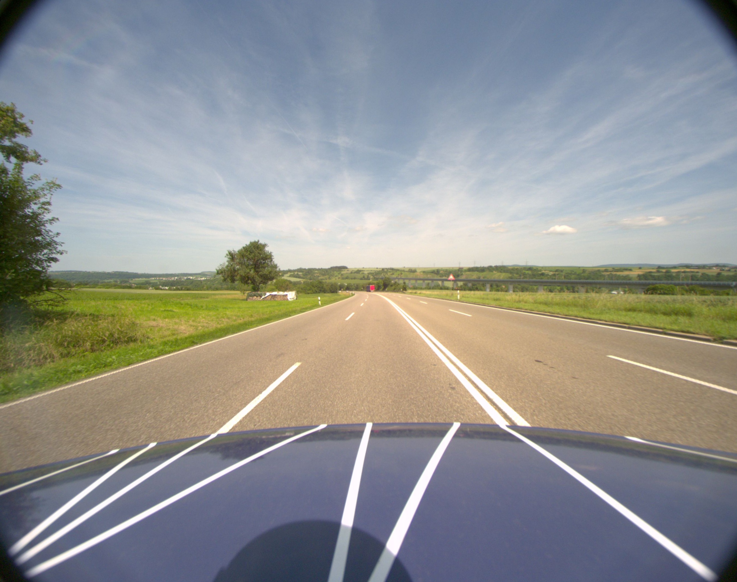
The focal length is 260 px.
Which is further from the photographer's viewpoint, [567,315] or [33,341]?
[567,315]

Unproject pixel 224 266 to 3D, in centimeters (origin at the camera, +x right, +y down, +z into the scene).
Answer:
(-2770, -518, 4914)

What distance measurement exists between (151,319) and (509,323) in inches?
638

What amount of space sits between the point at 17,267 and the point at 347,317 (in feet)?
40.4

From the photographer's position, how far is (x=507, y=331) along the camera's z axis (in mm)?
9268

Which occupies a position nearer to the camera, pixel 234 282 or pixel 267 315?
pixel 267 315

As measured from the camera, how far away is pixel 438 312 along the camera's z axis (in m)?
16.9

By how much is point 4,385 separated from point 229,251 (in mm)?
47605

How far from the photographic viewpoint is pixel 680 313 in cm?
886

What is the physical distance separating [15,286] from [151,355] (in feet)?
11.3

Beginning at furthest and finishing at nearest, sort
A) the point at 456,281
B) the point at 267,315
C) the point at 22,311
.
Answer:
the point at 456,281, the point at 267,315, the point at 22,311

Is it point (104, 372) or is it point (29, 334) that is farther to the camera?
point (29, 334)

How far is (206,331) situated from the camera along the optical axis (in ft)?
37.1

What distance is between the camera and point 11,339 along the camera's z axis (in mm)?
6087

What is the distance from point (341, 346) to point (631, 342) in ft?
26.4

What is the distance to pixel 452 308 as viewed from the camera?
1956 centimetres

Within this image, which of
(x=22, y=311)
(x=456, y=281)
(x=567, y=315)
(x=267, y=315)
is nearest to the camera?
(x=22, y=311)

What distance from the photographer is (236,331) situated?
1117 centimetres

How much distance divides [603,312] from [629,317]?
1.73 metres

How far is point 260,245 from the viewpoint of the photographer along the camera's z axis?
4864cm

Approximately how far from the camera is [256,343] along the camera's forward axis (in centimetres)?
863

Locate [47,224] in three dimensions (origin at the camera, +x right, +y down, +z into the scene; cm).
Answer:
(-1017, -219, 816)

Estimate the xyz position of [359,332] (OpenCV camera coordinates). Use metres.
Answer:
(-0.41, 1.50, 10.01)
